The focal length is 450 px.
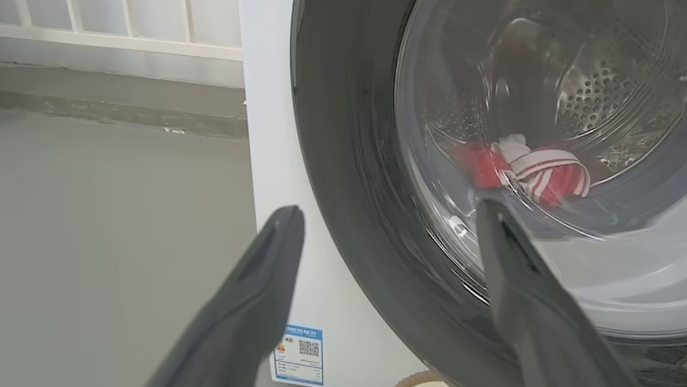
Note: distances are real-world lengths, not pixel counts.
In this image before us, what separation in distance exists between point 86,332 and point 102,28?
857 millimetres

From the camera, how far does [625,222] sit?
1.302 ft

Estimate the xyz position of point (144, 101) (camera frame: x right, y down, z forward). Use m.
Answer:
(-0.516, -0.241, 1.208)

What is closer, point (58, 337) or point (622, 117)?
point (622, 117)

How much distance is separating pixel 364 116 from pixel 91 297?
581 mm

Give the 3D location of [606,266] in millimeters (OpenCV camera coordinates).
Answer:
(261, 75, 426)

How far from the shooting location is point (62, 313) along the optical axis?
2.315ft

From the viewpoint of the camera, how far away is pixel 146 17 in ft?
3.79

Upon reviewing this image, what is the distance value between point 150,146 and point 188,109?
5.16 inches

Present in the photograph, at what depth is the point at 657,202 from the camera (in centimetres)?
37.8

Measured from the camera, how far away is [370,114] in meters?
0.36

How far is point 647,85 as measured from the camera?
14.24 inches

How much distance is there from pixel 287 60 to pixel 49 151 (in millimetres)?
954

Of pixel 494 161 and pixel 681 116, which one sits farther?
pixel 494 161

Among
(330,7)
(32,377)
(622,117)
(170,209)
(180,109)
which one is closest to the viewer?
(330,7)

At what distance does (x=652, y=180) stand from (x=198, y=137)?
102.2 cm

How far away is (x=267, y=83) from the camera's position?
380 millimetres

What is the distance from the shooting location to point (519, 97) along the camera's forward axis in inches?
16.27

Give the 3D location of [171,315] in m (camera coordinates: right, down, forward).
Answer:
(-0.246, 0.174, 0.705)

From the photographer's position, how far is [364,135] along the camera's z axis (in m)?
0.37

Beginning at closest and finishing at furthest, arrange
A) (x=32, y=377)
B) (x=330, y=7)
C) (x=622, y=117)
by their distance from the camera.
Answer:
(x=330, y=7) → (x=622, y=117) → (x=32, y=377)

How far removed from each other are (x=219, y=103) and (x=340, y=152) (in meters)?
0.91

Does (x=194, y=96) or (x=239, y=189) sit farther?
(x=194, y=96)
